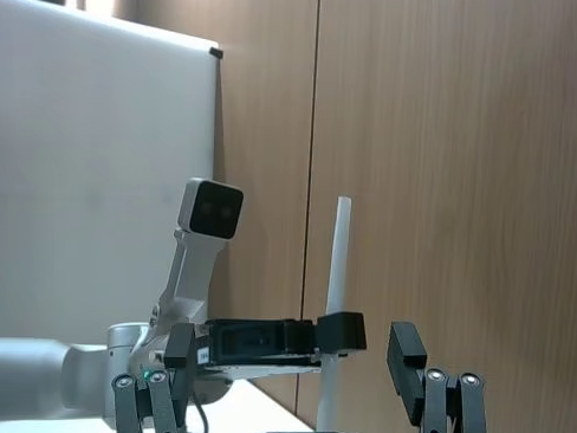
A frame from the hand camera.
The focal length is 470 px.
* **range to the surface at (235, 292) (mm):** 955
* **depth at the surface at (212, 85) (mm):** 1031
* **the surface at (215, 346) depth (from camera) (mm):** 243
